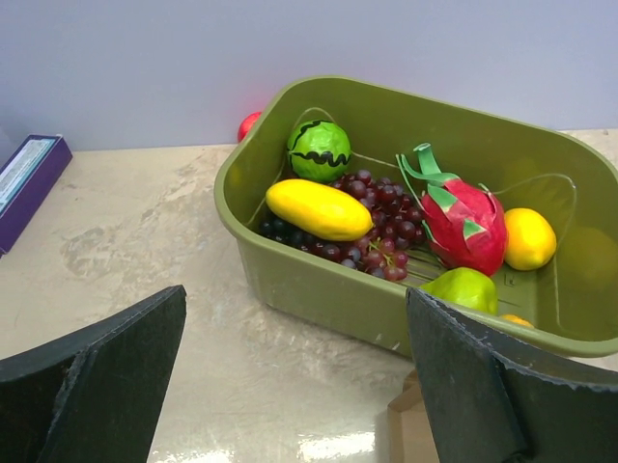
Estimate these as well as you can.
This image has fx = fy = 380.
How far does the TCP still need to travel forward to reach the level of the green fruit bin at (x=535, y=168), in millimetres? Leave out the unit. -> 282
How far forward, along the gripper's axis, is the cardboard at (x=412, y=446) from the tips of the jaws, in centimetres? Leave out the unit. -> 0.9
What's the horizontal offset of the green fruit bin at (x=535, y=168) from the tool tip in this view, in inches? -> right: 11.0
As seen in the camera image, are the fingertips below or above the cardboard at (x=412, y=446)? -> above
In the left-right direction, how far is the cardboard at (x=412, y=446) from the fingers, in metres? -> right: 0.105
